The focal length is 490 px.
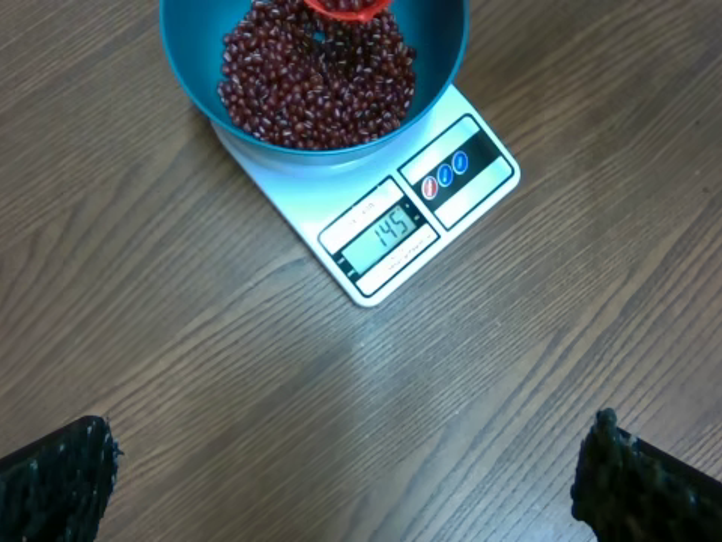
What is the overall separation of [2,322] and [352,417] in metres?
0.250

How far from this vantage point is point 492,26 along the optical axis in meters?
0.383

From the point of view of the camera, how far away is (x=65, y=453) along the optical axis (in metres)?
0.079

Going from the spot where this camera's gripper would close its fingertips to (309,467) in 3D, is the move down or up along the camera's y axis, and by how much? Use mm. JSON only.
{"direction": "down", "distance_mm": 99}

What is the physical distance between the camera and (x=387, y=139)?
0.260m

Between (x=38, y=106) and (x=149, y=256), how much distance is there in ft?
0.469

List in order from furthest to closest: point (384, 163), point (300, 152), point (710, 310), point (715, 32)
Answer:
point (715, 32), point (710, 310), point (384, 163), point (300, 152)

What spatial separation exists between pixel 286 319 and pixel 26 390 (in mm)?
182

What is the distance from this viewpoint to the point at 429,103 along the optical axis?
266mm

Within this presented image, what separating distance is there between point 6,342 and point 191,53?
23.2 cm

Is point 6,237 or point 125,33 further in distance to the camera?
point 125,33

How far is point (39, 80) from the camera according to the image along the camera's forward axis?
35.7 centimetres

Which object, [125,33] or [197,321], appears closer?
[197,321]

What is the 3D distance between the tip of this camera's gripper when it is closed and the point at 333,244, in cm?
24.3

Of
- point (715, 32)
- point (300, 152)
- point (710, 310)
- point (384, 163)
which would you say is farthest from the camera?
point (715, 32)

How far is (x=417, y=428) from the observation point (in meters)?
0.336

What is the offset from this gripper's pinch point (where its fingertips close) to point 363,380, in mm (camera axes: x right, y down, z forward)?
(4, 42, 243)

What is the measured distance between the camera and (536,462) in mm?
338

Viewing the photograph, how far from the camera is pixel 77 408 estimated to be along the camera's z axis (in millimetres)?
325

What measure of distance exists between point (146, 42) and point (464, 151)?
9.91 inches

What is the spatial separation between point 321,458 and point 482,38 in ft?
1.099

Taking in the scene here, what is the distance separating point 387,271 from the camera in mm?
335

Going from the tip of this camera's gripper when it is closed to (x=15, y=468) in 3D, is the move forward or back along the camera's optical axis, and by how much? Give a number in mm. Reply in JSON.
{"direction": "back", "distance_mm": 26}

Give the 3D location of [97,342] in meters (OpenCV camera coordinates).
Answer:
(-0.182, 0.049, 0.332)

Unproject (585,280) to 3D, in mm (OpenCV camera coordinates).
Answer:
(164, 7, 358)

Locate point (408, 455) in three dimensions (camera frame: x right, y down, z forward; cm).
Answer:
(3.2, 12.6, 33.3)

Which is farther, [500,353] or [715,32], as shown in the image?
[715,32]
